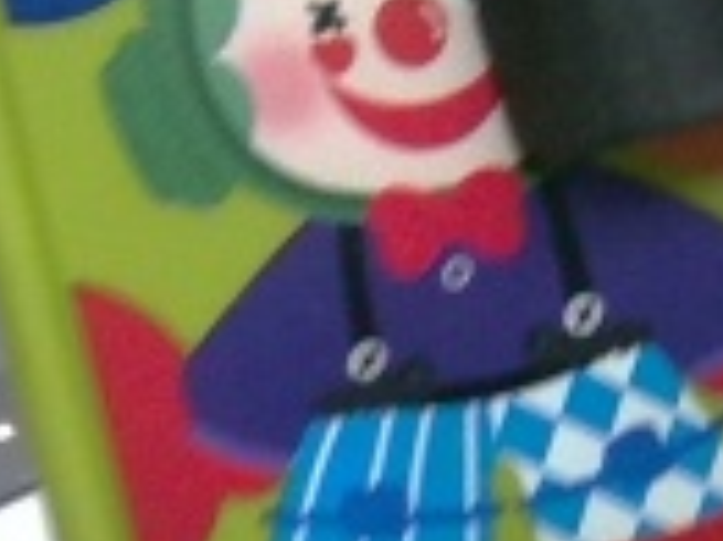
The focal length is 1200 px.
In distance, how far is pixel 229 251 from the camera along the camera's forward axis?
88 mm

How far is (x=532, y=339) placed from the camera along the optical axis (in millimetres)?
91

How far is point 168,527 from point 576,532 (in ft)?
0.102

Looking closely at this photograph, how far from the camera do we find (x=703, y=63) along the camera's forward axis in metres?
0.081

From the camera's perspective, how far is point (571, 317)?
3.58 inches

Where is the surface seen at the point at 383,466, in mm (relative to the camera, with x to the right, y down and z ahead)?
(1, 15, 90)

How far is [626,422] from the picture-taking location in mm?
92

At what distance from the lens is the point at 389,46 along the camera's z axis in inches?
3.47

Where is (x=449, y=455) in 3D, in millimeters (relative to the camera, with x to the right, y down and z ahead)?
(6, 14, 91)

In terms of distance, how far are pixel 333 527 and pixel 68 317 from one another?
0.025 meters

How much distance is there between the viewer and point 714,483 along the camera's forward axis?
0.307ft

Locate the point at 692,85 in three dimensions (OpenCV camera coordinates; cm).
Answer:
(2.1, -1.2, 8.1)

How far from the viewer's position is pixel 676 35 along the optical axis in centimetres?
8.0

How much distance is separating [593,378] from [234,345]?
2.7 cm

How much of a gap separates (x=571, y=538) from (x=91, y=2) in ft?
0.177

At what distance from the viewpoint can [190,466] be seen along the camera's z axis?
8.9cm

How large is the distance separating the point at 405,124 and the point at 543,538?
0.033 m
